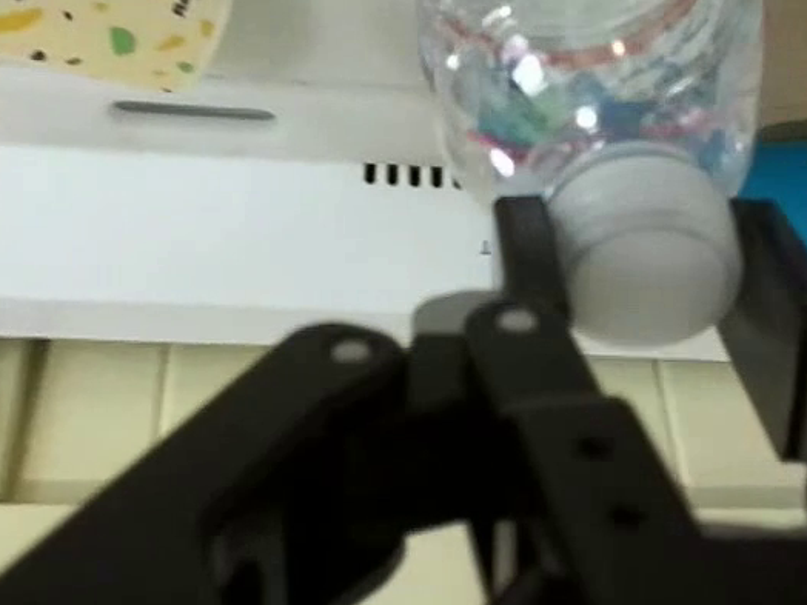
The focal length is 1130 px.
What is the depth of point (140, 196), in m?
0.538
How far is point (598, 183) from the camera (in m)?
0.166
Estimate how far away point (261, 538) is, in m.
0.097
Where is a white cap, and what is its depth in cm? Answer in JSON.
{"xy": [639, 210], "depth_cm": 16.0}
